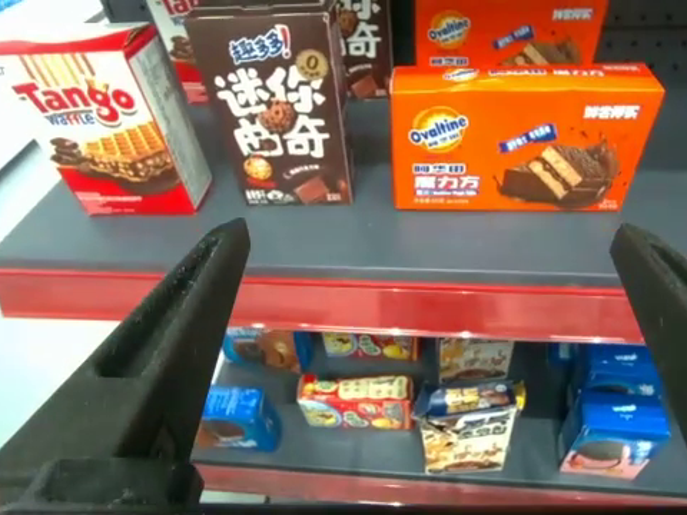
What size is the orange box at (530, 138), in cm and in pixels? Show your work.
Real size ~ 16.9 cm
Edges: (392, 138), (646, 138)
Apparent size = 646 - 392 = 254 px
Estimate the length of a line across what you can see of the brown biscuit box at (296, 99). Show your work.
Real size ~ 8.9 cm
Edges: (214, 107), (343, 96)
Apparent size = sqrt((343 - 214)**2 + (107 - 96)**2) = 129 px
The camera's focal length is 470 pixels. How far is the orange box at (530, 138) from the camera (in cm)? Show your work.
Depth = focal length * real size / apparent size = 470 * 16.9 / 254 = 31.3 cm
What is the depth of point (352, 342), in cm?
72.4
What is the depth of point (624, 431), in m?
0.529
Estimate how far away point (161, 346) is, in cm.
8.3
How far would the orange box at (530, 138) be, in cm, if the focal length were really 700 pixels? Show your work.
Depth = focal length * real size / apparent size = 700 * 16.9 / 254 = 46.6 cm
